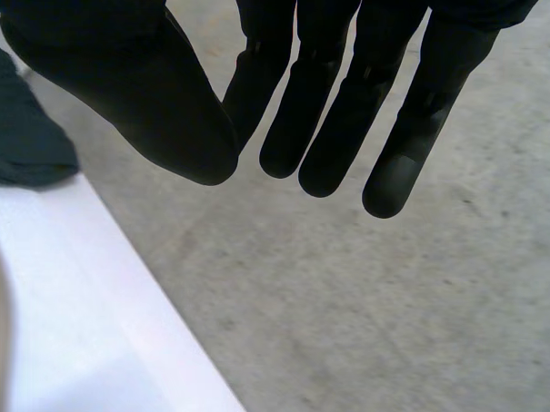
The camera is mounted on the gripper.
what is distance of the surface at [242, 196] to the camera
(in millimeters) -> 726 mm, roughly.
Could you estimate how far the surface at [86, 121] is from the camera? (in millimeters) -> 831 mm.
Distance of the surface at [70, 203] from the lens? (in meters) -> 0.688 m from the camera.
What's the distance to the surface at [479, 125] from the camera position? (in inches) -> The depth is 25.0 in.
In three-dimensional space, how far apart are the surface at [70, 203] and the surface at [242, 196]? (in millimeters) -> approx 332 mm
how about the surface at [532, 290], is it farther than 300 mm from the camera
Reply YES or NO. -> YES.
